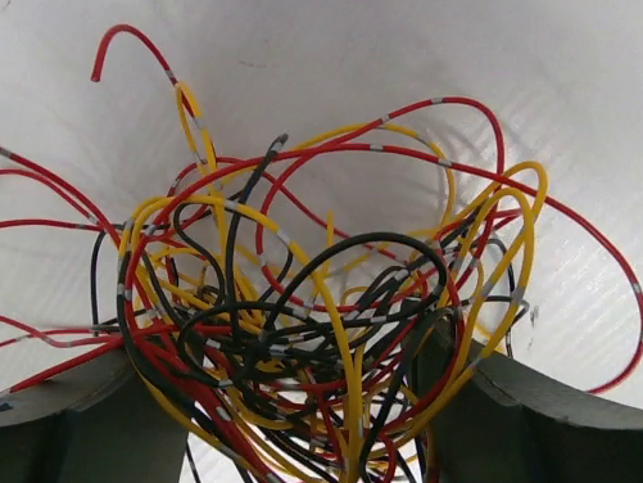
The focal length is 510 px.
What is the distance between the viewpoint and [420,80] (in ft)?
0.438

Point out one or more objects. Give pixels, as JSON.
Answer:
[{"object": "cables", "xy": [316, 323]}]

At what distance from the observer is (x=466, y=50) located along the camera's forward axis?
13.0 cm

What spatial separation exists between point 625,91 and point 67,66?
149 mm

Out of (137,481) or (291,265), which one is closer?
(137,481)

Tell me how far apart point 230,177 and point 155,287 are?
1.81 inches

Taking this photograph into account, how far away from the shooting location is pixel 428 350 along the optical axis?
12.0 centimetres

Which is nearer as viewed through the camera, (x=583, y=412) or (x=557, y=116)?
(x=583, y=412)

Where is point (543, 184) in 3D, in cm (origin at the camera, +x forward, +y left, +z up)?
(13.4, -5.8, 1.5)

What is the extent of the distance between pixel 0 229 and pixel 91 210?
0.035 m

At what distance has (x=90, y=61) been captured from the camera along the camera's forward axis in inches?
5.35

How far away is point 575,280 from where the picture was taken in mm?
155

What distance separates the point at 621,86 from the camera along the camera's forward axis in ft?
0.433

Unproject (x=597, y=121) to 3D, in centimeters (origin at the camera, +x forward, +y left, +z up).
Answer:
(13.6, -7.3, 3.2)

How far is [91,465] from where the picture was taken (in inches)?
2.88

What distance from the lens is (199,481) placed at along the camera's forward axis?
0.201m

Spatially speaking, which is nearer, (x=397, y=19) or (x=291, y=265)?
(x=397, y=19)

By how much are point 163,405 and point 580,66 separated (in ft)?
0.421
